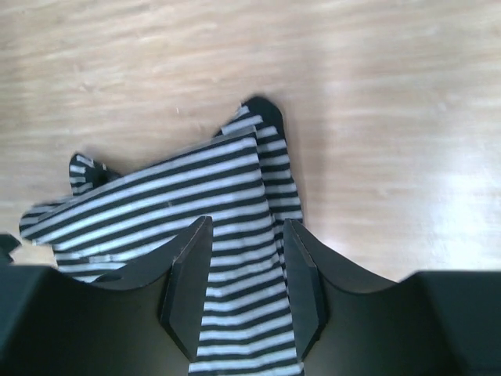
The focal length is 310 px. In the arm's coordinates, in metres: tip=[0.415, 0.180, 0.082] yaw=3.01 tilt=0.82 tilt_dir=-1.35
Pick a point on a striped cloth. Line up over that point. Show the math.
Striped cloth: pixel (233, 179)
Spot straight below the gripper: (269, 210)
Gap right in the picture ≈ -0.021 m
Gap up in the picture ≈ 0.018 m
Picture right, in the arm's axes = (cos(yaw), sin(yaw)) = (cos(3.01), sin(3.01)) = (-0.991, 0.131)
Picture up, in the arm's axes = (-sin(yaw), cos(yaw)) = (-0.131, -0.991)
Move = gap right · picture right + gap up · picture up = -0.021 · (-0.991, 0.131) + 0.018 · (-0.131, -0.991) = (0.018, -0.021) m
New position = tip + move = (0.415, 0.180) + (0.018, -0.021) = (0.433, 0.159) m
Length of the move = √(0.018² + (-0.021)²) = 0.028 m
Lined up to begin with (within 0.02 m)? 0.028 ≥ 0.02, so no
